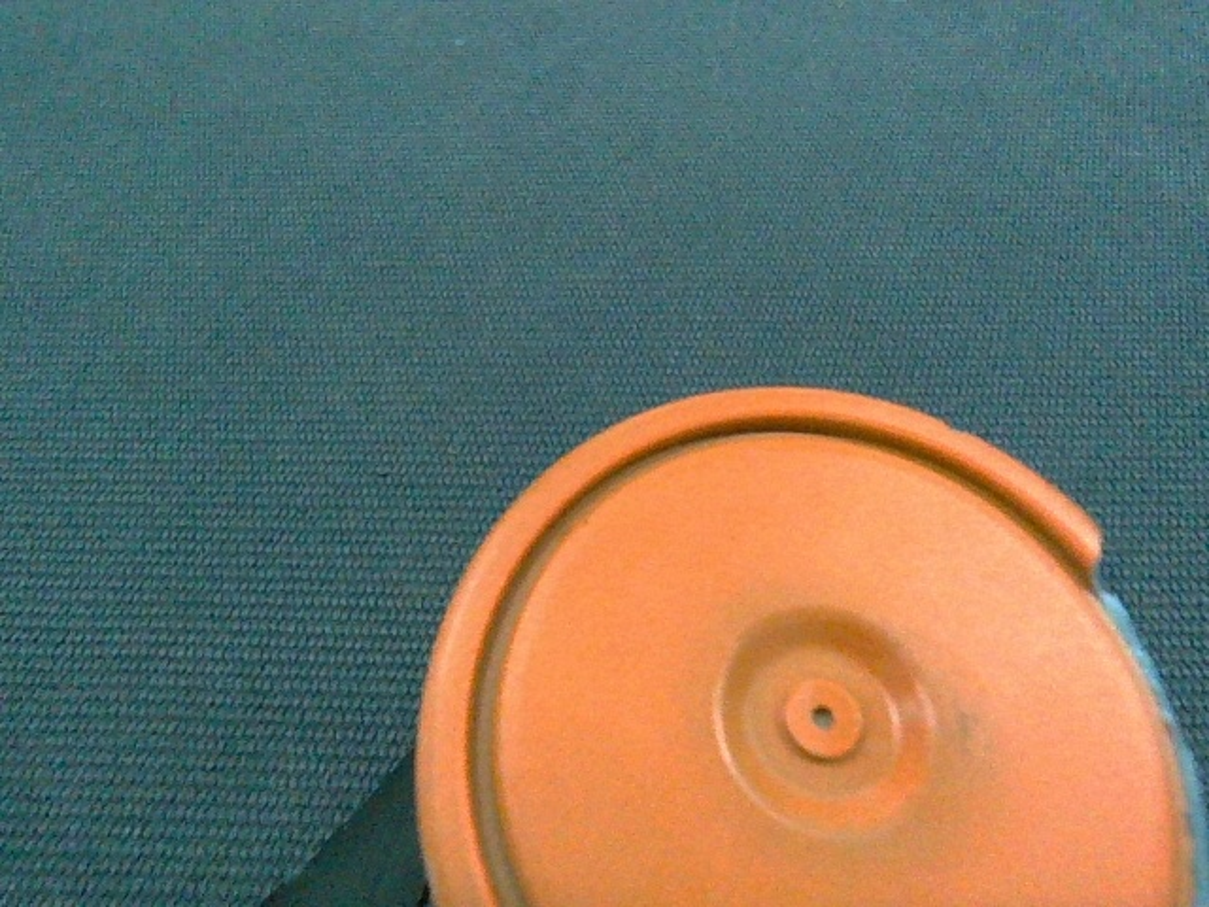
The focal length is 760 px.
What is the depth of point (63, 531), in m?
0.14
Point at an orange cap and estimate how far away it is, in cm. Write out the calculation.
Position in the image: (811, 683)
Edges: (435, 648), (1126, 648)
Size in pixels = 1126 - 435 = 691 px
Physical size: about 5.7 cm
Distance = focal length * physical size / size in pixels = 760 * 5.7 / 691 = 6.3 cm
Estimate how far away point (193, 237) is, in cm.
17.9
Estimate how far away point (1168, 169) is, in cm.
18.2
